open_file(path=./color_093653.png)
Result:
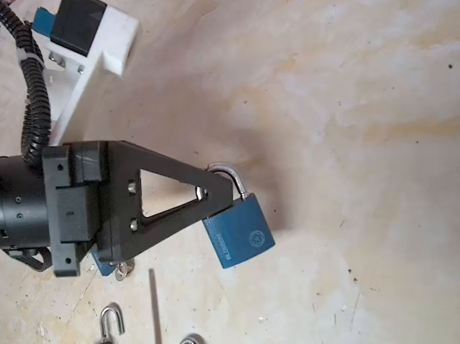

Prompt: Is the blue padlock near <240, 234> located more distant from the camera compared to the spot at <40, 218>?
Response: Yes

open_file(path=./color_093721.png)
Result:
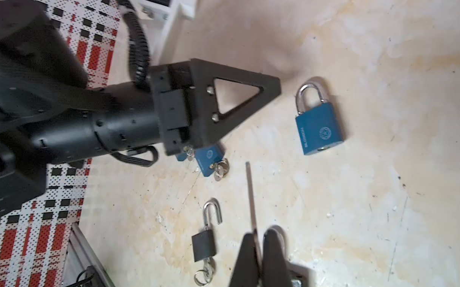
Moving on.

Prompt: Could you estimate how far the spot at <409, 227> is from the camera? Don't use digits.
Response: Seventeen centimetres

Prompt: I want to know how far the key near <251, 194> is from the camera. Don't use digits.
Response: Twenty-seven centimetres

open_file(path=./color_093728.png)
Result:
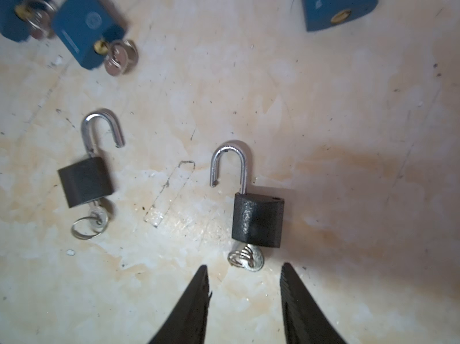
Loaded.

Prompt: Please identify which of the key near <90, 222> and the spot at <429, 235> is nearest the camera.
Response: The spot at <429, 235>

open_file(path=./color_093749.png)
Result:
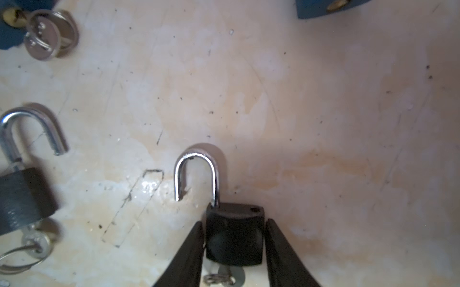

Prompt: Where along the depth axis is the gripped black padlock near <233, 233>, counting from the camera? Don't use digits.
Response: Eight centimetres

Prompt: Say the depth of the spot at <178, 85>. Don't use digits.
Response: Nine centimetres

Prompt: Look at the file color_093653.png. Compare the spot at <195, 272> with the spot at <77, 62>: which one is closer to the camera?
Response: The spot at <77, 62>

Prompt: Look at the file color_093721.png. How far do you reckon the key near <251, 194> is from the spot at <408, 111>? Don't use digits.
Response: Sixteen centimetres

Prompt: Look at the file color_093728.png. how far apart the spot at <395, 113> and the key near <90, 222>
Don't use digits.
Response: Twenty-two centimetres

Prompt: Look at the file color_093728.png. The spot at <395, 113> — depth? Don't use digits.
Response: Eleven centimetres

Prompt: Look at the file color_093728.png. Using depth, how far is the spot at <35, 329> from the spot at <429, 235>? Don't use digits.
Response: Thirty-one centimetres

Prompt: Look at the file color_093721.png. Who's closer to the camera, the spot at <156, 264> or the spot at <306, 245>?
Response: The spot at <306, 245>

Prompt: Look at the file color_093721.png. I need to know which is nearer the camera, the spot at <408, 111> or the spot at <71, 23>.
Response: The spot at <408, 111>

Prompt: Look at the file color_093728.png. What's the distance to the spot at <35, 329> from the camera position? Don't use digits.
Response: Eighteen centimetres

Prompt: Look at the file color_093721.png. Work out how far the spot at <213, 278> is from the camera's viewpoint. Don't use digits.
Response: Thirty-two centimetres

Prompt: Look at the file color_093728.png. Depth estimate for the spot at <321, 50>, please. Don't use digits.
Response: Eleven centimetres

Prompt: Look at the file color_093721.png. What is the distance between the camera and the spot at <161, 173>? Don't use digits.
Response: Forty-four centimetres

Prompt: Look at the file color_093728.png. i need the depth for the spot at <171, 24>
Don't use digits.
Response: Thirteen centimetres

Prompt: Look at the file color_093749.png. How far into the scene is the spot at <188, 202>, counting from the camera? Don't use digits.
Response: Ten centimetres

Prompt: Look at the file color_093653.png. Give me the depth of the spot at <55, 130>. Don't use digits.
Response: Seventeen centimetres

